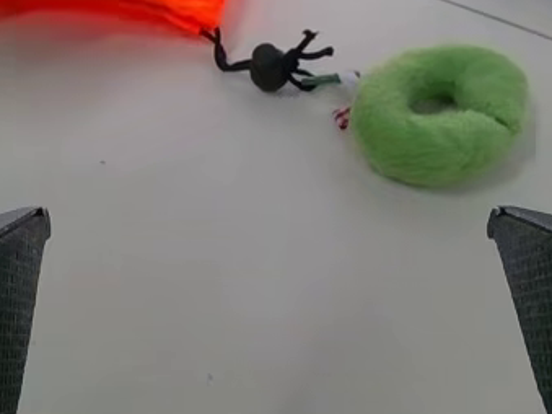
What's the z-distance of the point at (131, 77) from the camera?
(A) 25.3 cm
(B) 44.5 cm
A
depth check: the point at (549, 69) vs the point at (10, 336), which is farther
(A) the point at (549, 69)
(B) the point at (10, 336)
A
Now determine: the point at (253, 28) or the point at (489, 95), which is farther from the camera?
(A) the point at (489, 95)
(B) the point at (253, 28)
B
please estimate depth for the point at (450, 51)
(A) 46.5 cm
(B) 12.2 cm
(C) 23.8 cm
C
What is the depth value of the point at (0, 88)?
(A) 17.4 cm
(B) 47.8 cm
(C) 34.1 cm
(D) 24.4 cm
D
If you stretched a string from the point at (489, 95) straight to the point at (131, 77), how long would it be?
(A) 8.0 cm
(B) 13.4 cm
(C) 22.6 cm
B
